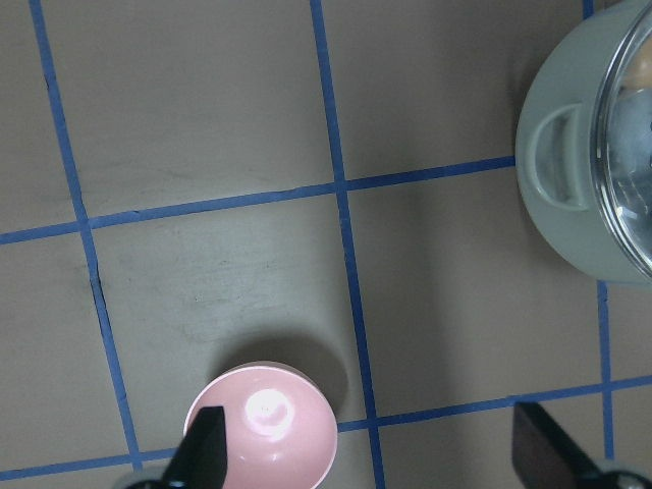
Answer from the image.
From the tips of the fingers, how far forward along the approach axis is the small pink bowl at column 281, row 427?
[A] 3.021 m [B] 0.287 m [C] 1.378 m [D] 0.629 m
B
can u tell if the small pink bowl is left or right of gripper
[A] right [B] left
B
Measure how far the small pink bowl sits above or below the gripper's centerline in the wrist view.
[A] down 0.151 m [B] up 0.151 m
A
